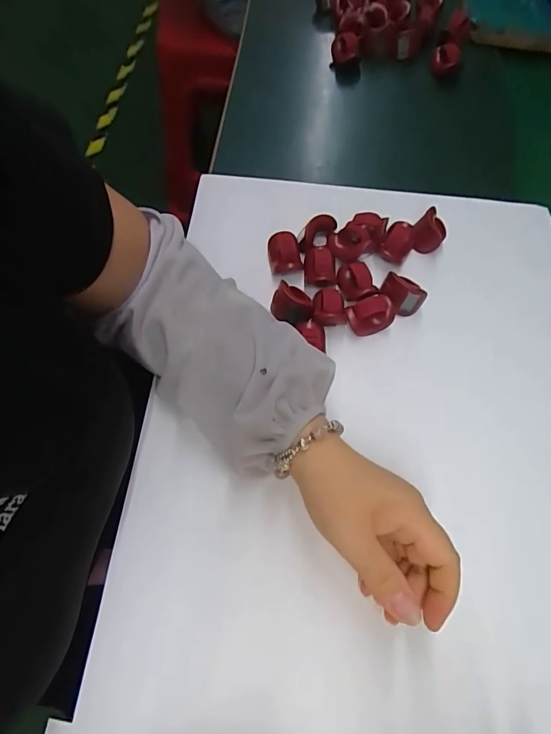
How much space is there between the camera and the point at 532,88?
573mm

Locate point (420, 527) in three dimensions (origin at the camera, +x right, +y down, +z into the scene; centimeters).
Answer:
(8.7, 9.7, 25.2)

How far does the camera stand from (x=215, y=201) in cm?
49.3

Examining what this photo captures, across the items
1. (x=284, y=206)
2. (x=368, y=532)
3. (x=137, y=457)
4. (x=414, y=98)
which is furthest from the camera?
(x=414, y=98)

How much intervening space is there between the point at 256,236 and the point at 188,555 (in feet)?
1.266

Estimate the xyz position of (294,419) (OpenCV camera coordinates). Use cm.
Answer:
(1.3, 3.6, 28.2)

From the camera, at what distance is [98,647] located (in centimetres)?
28.9

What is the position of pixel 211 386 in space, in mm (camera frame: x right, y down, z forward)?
(-43, 13, 283)

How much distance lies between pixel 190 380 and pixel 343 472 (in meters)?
0.118

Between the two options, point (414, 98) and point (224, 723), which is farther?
point (414, 98)

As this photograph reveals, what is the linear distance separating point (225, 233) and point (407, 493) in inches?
15.89

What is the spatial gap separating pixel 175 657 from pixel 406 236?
390mm

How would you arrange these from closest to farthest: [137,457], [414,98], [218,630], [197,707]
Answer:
[197,707]
[218,630]
[137,457]
[414,98]

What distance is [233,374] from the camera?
0.278 meters

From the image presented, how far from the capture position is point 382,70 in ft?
1.771

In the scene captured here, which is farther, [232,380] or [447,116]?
[447,116]

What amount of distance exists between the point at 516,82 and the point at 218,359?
595 mm

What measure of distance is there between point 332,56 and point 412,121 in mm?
155

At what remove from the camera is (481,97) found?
0.580 meters

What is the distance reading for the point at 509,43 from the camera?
0.529m

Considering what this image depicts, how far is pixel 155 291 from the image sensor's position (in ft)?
0.985

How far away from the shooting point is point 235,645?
0.295m

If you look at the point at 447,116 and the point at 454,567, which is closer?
the point at 454,567
